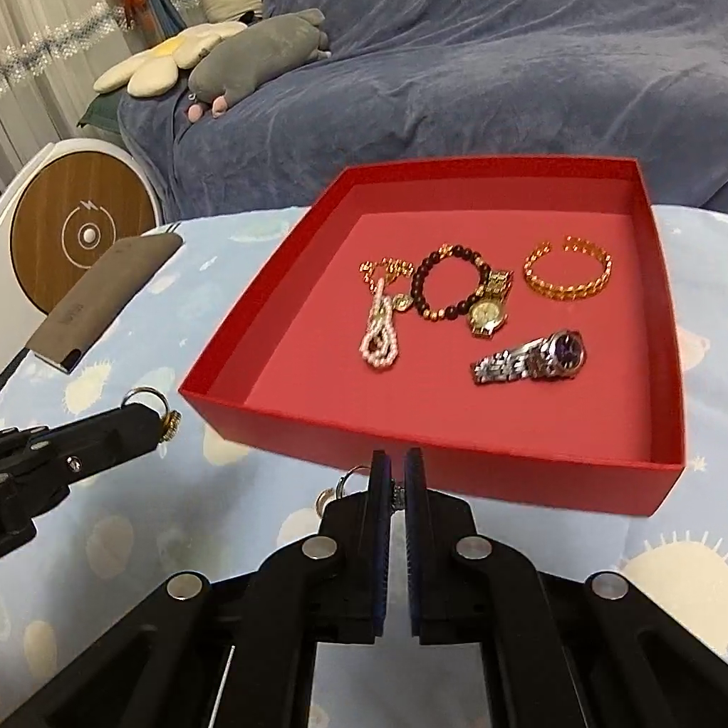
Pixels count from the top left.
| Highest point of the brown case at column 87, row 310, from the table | 1.8 cm |
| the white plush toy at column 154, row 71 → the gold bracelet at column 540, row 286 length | 124.8 cm |
